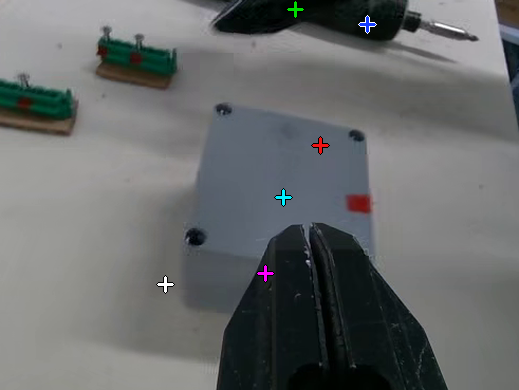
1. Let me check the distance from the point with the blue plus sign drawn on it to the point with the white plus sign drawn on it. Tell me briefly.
It comes to 25.1 centimetres.
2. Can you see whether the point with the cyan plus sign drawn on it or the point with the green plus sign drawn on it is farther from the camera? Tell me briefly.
My answer is the point with the green plus sign drawn on it.
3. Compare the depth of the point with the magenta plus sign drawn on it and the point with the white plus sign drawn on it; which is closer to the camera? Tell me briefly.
Going with the point with the magenta plus sign drawn on it.
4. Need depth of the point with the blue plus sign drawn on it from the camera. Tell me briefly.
Approximately 32.3 centimetres.
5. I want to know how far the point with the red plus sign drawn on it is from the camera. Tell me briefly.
19.1 centimetres, roughly.
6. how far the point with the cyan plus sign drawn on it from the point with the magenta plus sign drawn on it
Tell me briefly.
9.7 centimetres
